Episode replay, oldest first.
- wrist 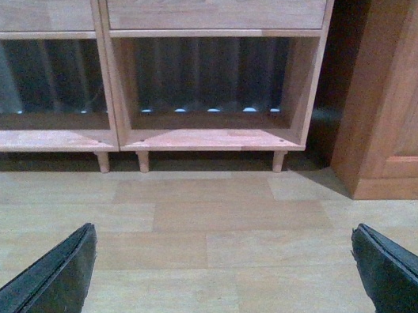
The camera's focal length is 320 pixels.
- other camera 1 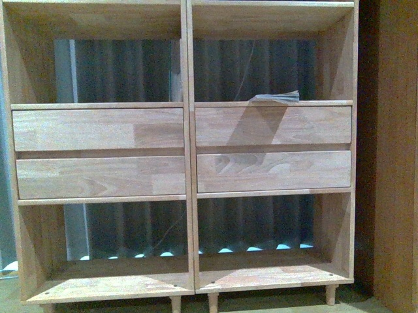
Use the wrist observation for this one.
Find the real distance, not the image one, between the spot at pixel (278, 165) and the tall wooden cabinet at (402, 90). 16.8in.
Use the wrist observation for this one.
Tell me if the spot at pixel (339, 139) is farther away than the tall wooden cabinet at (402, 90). Yes.
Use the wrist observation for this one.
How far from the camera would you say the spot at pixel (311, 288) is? 28.0in.
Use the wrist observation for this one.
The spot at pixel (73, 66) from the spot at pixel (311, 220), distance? 37.7in.
